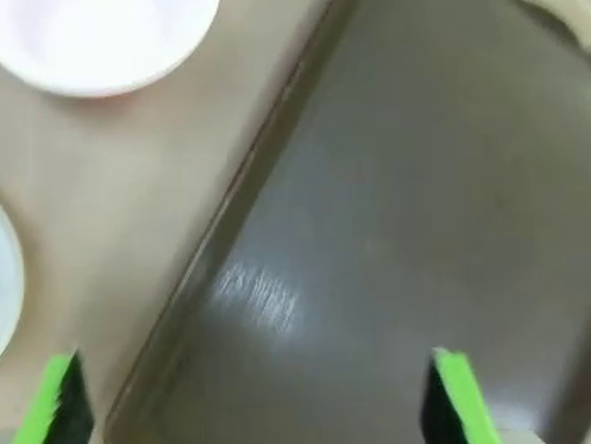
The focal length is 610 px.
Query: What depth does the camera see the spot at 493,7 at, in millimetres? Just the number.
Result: 370
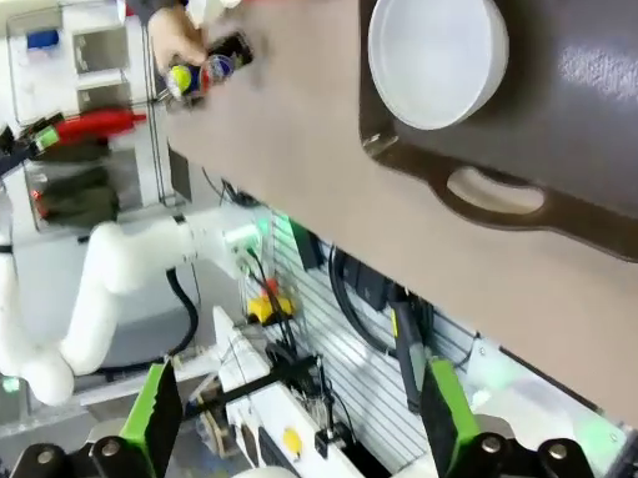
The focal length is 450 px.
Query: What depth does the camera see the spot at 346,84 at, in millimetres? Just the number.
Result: 449
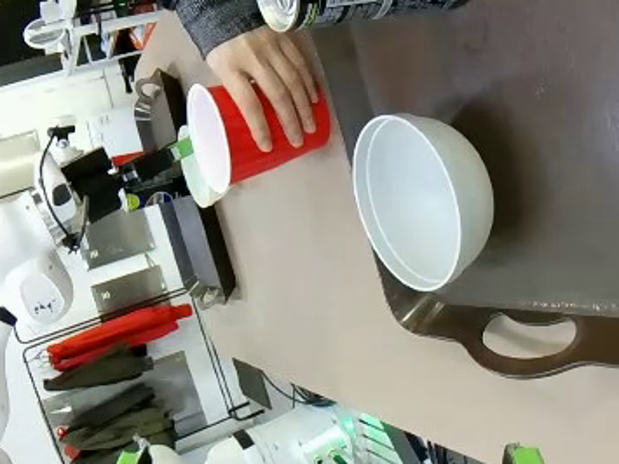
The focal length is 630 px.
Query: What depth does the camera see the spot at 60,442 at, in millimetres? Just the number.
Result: 4030
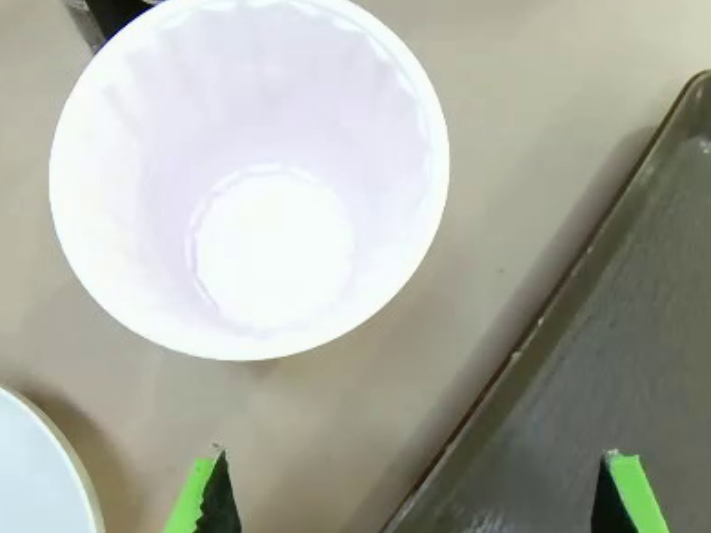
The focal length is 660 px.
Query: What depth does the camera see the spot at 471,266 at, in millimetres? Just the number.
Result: 262
